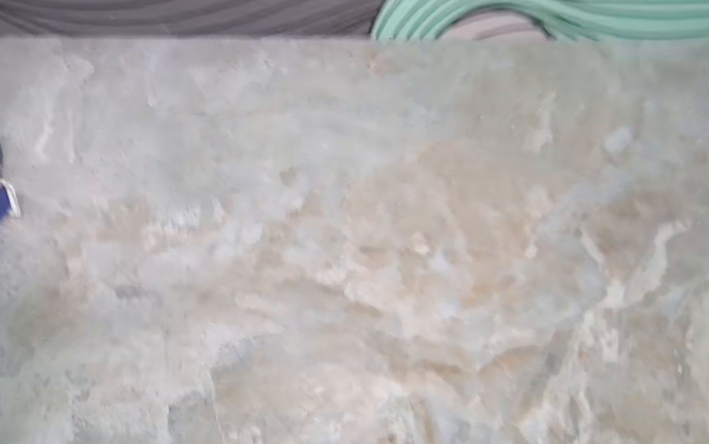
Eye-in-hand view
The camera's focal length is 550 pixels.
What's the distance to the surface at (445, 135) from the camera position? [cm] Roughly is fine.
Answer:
Its depth is about 35 cm.
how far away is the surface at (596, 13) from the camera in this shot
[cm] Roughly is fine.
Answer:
Roughly 48 cm from the viewpoint.
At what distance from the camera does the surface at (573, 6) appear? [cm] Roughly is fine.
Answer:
That's 47 cm.
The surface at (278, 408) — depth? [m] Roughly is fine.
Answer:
Maybe 0.19 m.
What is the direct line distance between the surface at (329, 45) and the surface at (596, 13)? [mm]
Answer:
Estimated: 205 mm.
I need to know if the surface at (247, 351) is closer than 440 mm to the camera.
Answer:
Yes
